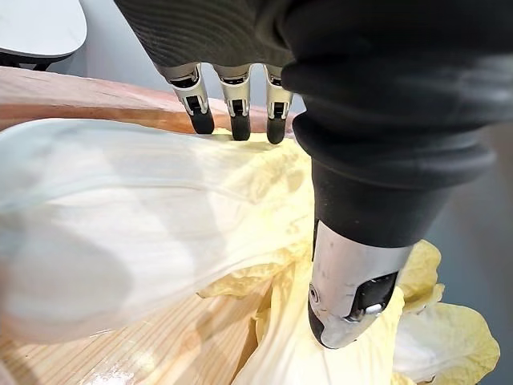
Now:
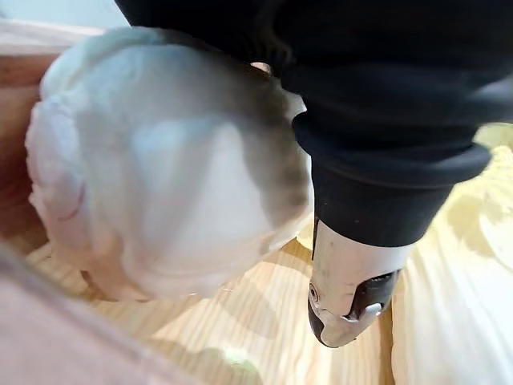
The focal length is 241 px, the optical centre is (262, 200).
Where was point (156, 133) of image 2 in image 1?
[41, 184]
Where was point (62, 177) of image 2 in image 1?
out of view
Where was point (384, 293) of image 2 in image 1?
on the gripper
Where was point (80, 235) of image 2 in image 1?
out of view
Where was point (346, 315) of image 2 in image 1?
on the gripper
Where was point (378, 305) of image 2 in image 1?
on the gripper
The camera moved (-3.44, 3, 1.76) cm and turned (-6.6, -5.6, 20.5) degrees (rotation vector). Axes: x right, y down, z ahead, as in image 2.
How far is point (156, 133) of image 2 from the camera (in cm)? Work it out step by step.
Same point in image 1: (41, 184)
Lens distortion: small
Corrected for the turn = (41, 184) rotated by (6.6, 5.6, -20.5) degrees = (84, 227)
Disparity in y = 227 − 133 = 94 px
Pixels from centre = 227 − 200 = 27 px
Depth = (focal length × move down − pixels from centre × move ahead) / disparity = (241 × 3 − 27 × 1.76) / 94 = (723 − 47.52) / 94 = 675.48 / 94 = 7.2 cm
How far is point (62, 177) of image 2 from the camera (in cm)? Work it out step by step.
Same point in image 1: out of view, so can't triangulate
Depth by eye ≈ 7.5 cm
